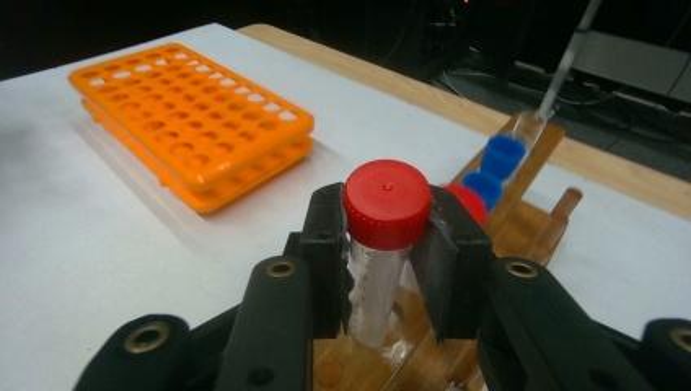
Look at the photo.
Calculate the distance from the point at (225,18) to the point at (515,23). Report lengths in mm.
approx. 1176 millimeters
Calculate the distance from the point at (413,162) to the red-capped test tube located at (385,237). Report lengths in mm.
approx. 271 millimeters
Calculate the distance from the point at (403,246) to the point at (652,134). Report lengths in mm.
approx. 1992 millimeters
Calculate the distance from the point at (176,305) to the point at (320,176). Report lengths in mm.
approx. 157 millimeters
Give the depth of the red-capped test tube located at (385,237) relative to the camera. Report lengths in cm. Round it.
approx. 8 centimeters
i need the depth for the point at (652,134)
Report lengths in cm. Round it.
approx. 154 centimeters
